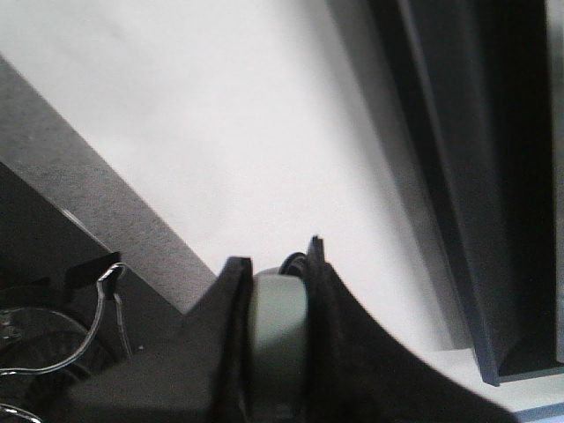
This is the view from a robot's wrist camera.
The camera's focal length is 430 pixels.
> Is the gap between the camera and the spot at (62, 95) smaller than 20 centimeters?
no
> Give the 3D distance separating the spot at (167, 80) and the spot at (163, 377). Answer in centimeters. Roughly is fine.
about 38 centimeters
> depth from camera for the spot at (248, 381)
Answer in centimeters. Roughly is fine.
about 10 centimeters
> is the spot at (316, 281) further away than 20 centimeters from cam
no
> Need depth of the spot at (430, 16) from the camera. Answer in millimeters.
about 330 millimeters
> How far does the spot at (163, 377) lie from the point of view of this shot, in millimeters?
about 63 millimeters
